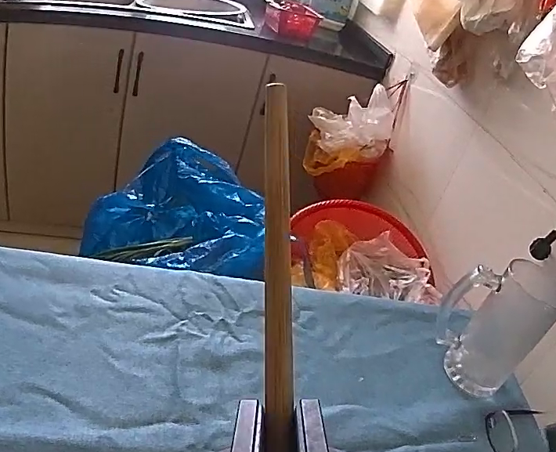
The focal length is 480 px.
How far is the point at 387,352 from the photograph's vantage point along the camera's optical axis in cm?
51.8

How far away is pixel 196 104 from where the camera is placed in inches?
52.14

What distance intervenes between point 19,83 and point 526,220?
129.1cm

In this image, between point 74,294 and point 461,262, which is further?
point 461,262

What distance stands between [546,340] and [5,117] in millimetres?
1439

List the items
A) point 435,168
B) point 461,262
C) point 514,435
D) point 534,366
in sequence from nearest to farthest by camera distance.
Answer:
point 514,435 → point 534,366 → point 461,262 → point 435,168

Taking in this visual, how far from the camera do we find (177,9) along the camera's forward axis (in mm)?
1334

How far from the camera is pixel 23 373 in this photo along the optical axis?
1.193ft

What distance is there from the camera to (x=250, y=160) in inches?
57.33

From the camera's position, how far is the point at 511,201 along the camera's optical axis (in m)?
0.779

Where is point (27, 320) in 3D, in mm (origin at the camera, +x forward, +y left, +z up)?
(410, 240, -84)

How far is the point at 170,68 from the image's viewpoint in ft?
4.111

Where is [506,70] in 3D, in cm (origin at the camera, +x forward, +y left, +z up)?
(79.6, -41.9, 30.0)

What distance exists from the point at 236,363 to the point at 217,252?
0.264 metres

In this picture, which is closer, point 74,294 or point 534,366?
point 74,294

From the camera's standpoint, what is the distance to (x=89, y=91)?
1245mm

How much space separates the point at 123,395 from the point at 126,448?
0.171 ft

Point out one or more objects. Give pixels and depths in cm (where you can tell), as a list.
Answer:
- blue towel (48, 379): 36.7 cm
- wooden chopstick (276, 254): 10.9 cm
- red basin (362, 245): 95.6 cm
- glass mug (506, 328)
